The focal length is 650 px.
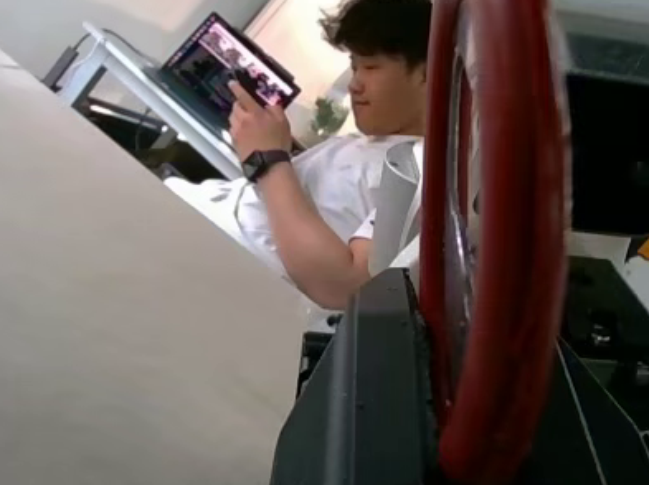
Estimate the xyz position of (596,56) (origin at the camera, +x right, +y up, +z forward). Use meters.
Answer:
(0.045, 0.031, 0.105)

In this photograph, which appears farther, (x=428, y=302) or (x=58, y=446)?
(x=58, y=446)

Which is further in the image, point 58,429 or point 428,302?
point 58,429

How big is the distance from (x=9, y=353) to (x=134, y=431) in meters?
0.058

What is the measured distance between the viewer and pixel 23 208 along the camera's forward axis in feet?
1.277

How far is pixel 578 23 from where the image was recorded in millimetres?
106

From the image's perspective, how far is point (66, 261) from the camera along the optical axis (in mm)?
369

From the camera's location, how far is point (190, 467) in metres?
0.281

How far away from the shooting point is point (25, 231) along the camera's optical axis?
36.5cm

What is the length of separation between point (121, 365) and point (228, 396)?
2.72 inches

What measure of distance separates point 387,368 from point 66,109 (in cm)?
65.0

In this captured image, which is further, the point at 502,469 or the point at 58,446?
the point at 58,446

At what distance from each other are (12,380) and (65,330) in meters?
0.055

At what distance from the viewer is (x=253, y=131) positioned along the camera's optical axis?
1001 mm

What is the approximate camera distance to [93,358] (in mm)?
303

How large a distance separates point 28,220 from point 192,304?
0.112 meters

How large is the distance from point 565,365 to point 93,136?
62.6 centimetres

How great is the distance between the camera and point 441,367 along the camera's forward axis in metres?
0.070

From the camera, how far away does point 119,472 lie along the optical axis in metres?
0.248

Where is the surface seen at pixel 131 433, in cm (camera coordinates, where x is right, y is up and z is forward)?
(-7.9, -7.9, 27.4)

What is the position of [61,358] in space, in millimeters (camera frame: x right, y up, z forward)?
(-111, -50, 287)
